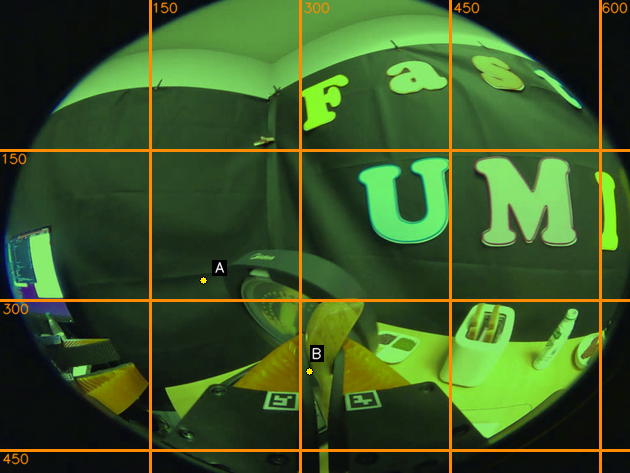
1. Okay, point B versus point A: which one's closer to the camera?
point B
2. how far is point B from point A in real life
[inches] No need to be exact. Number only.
42
